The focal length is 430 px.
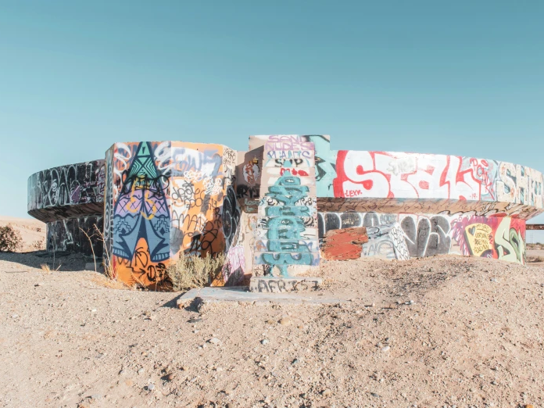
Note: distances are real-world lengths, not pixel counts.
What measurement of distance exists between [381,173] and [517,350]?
6.70 metres

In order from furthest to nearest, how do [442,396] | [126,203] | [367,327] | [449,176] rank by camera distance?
[449,176] → [126,203] → [367,327] → [442,396]

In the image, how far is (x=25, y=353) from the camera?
4890 mm

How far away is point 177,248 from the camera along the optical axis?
8718mm

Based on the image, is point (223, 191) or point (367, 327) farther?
point (223, 191)

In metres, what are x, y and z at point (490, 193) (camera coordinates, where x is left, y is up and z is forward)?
(-5.92, 0.29, 11.44)

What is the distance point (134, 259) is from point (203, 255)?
1404mm

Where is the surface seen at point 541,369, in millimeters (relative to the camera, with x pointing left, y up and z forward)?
(-2519, -1547, 3937)

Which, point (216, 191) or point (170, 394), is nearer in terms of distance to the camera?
point (170, 394)

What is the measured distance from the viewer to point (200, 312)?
5.41 meters

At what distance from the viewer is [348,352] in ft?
14.0

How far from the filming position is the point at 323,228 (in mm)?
10746

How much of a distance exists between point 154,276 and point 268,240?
2.81m

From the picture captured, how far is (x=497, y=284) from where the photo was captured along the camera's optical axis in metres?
5.75

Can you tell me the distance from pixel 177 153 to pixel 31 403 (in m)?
5.87

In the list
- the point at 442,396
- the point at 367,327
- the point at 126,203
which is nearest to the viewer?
the point at 442,396

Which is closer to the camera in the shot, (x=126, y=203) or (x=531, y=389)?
(x=531, y=389)

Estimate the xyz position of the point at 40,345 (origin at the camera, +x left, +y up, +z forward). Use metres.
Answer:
(2.72, -1.66, 5.07)

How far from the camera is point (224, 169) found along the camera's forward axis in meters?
9.57

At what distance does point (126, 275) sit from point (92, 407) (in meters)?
5.24

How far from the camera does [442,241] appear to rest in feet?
36.6

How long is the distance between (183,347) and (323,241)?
6.10 metres

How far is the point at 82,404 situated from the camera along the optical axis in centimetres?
381
